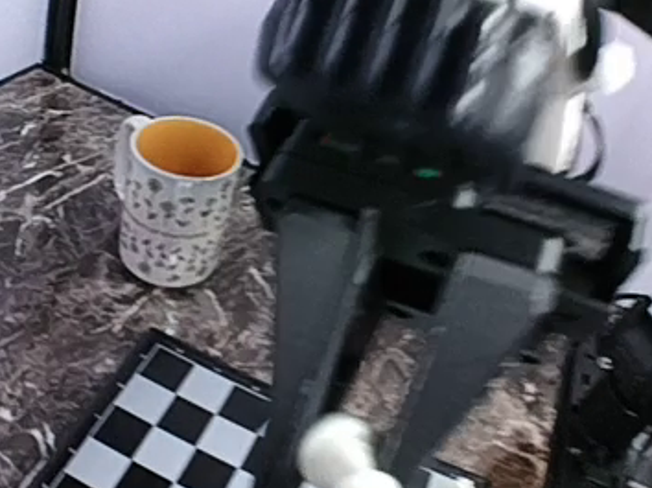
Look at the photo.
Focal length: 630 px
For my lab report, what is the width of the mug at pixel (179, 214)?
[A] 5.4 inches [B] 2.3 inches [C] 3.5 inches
[C]

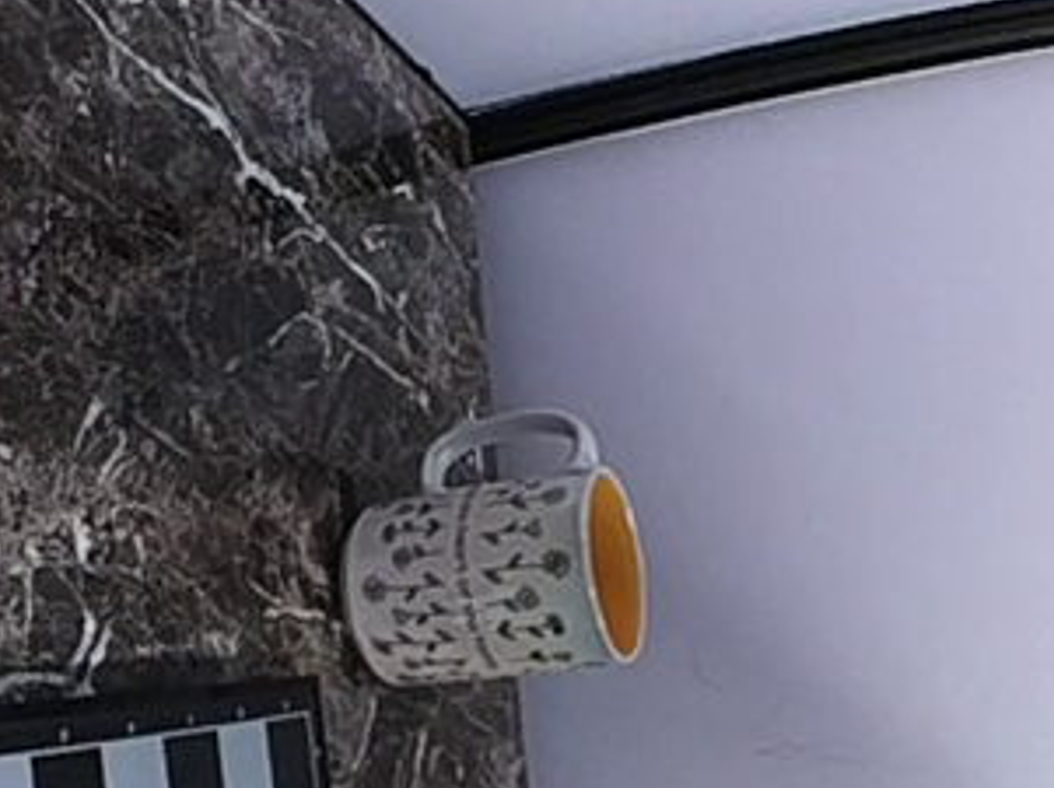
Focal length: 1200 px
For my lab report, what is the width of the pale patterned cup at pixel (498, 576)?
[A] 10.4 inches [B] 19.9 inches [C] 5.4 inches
[C]

